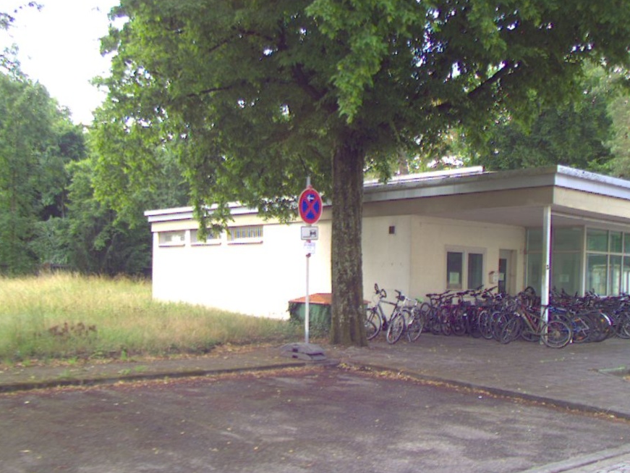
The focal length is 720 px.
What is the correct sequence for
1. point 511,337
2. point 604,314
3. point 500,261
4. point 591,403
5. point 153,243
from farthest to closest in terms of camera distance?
point 153,243 → point 500,261 → point 604,314 → point 511,337 → point 591,403

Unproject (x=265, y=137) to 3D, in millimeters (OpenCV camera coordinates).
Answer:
(-1411, -2605, 20007)

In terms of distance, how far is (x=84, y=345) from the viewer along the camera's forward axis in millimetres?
10988

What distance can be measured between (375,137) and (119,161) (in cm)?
572

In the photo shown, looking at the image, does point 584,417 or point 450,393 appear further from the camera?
point 450,393

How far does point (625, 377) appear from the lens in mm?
12593

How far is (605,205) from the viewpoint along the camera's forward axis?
17747 millimetres

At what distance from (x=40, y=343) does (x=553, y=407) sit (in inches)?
285

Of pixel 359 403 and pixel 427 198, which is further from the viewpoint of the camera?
pixel 427 198

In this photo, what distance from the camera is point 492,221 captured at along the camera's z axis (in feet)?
70.9

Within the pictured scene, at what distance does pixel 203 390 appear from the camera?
9025 mm

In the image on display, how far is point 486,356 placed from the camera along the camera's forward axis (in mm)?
13315

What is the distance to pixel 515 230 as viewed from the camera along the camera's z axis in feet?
73.5

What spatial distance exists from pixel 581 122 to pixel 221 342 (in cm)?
5292

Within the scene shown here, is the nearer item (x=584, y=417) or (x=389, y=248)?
(x=584, y=417)

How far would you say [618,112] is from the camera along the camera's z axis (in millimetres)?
37444

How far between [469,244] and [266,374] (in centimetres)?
1148

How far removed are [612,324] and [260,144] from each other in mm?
9880

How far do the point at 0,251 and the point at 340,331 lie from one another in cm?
3854

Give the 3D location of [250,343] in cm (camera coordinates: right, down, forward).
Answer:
(-125, 198, 1362)

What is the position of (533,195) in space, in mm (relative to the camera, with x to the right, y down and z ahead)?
(4816, -862, 16598)

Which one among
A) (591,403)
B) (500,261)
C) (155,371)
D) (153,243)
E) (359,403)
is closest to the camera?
(359,403)

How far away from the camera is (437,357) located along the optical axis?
41.7 feet
